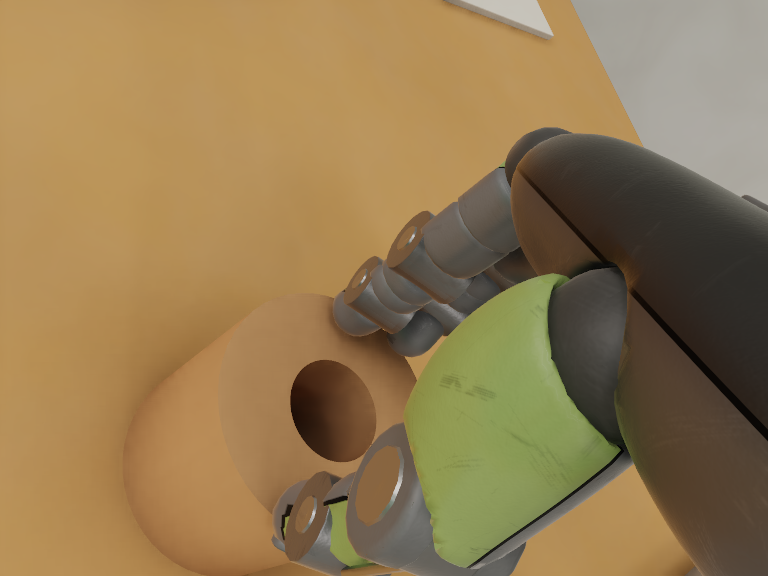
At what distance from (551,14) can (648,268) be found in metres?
0.574

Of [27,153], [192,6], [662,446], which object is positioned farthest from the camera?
[192,6]

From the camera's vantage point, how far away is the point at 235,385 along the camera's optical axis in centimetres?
16.4

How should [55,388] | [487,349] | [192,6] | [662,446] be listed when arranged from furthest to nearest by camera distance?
1. [192,6]
2. [55,388]
3. [487,349]
4. [662,446]

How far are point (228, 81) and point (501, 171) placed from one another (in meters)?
0.191

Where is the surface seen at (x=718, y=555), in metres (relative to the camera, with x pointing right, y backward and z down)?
(0.033, -0.067, 0.026)

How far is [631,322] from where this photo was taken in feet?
0.267

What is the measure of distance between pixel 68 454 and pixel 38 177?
0.091 m

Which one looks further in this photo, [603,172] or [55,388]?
[55,388]

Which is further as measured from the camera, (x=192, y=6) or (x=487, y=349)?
(x=192, y=6)

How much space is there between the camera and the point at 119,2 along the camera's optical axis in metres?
0.275

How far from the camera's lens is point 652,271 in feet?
0.270

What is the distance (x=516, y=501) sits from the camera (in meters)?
0.094

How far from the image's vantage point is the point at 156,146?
256mm

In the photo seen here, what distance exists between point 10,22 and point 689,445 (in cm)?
25.8

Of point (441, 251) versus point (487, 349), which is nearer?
point (487, 349)

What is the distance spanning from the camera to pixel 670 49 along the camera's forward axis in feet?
7.771

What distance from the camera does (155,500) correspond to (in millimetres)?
184

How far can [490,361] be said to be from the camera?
0.300 feet

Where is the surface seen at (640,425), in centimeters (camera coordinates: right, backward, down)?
(2.9, -7.6, 1.5)

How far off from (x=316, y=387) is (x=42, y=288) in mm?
89

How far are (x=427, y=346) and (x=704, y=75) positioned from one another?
2.466 meters

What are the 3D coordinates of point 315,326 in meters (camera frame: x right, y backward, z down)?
(-0.019, -0.189, 0.011)
